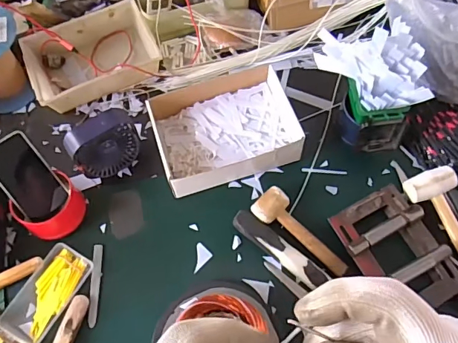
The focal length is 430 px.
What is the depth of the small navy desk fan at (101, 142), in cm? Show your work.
Edge pixels: (72, 159), (134, 122)
True span ≈ 12.7 cm
Span in pixels = √((134 - 72)² + (159 - 122)²) = 72 px
Depth = focal length · true span / span in pixels = 430 · 12.7 / 72 = 75.8 cm
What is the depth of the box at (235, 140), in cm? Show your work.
Edge pixels: (158, 150), (292, 108)
True span ≈ 25.8 cm
Span in pixels = √((292 - 158)² + (150 - 108)²) = 140 px
Depth = focal length · true span / span in pixels = 430 · 25.8 / 140 = 79.2 cm
